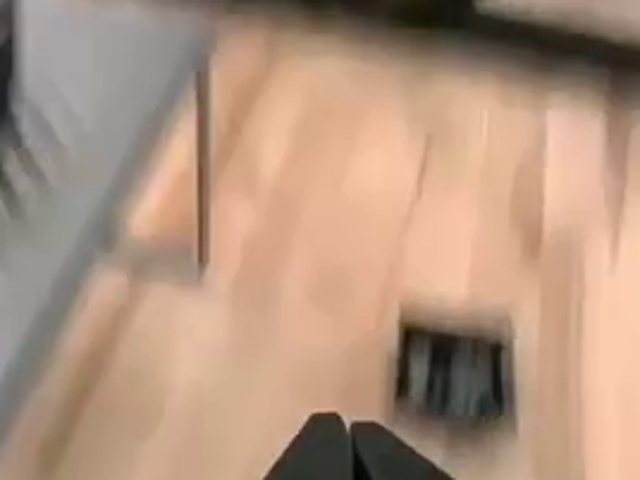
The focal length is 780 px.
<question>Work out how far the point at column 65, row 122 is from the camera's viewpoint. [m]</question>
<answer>approx. 0.513m</answer>
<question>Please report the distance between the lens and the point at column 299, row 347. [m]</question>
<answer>approx. 0.411m</answer>
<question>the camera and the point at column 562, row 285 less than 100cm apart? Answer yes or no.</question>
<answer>yes</answer>
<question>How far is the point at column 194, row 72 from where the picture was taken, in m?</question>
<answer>approx. 0.571m</answer>
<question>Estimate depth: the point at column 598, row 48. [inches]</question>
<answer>approx. 25.1in</answer>
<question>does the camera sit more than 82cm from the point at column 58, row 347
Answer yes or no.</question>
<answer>no</answer>
